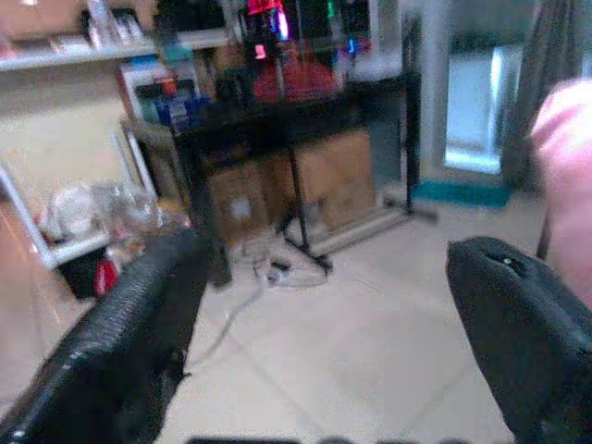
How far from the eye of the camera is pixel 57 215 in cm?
152.0

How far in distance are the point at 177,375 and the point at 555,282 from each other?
0.08 meters

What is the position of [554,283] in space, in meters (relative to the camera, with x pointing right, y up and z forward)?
(0.047, -0.012, 0.071)

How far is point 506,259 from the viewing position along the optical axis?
0.08 m

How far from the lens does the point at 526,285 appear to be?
71mm

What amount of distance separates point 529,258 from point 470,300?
0.64 inches

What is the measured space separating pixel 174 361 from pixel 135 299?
18 millimetres

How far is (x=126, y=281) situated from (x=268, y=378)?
3.827ft

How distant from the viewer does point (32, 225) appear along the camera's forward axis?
4.679 feet

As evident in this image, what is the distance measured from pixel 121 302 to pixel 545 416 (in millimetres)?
77

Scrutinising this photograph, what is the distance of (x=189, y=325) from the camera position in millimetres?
82

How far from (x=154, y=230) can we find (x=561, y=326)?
141.9cm

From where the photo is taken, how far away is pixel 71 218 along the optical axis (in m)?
1.53

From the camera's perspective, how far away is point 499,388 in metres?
0.08

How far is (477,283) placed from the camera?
8.5cm

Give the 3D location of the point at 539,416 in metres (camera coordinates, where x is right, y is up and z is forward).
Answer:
(0.043, -0.036, 0.069)

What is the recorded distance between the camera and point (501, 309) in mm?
76

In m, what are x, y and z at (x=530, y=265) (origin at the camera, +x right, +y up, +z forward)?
(0.046, -0.009, 0.076)
